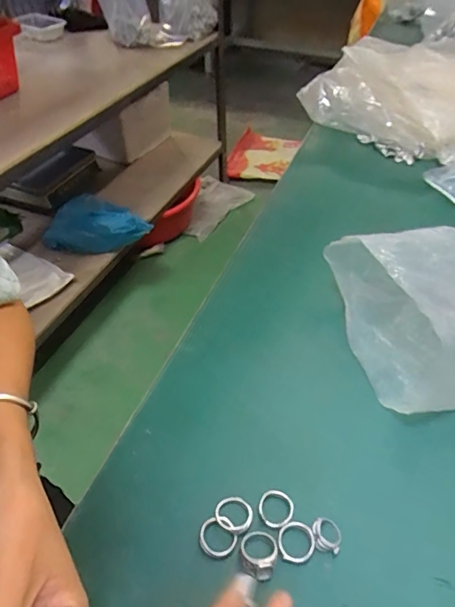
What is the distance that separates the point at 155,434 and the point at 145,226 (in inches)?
40.93

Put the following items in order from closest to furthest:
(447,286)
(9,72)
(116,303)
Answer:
1. (447,286)
2. (9,72)
3. (116,303)

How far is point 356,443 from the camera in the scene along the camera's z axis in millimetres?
321

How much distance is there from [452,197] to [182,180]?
50.82 inches

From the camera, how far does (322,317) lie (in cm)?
40.7

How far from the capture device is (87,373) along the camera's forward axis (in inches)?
51.75

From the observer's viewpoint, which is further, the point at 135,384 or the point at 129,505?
the point at 135,384

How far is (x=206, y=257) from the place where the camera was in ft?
5.44

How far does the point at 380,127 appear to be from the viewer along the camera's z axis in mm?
640

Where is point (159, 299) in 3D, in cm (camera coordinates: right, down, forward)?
(-23.0, -1.5, 153.8)

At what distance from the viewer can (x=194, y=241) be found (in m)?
1.70

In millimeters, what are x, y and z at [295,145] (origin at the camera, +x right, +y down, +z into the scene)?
(304, -703, 2013)

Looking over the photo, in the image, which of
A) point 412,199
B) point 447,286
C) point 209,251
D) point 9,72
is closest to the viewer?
point 447,286

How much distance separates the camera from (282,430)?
335 mm

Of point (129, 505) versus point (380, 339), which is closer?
point (129, 505)

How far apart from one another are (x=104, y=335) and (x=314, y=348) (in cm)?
115.2

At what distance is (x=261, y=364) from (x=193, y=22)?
60.39 inches

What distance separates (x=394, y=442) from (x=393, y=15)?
111.6 cm

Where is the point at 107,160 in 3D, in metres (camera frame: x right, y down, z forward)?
(-0.438, -0.520, 1.650)

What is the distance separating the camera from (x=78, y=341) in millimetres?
1451

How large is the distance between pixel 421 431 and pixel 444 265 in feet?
0.40

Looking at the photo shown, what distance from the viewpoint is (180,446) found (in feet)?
1.05

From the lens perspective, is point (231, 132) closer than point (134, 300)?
No
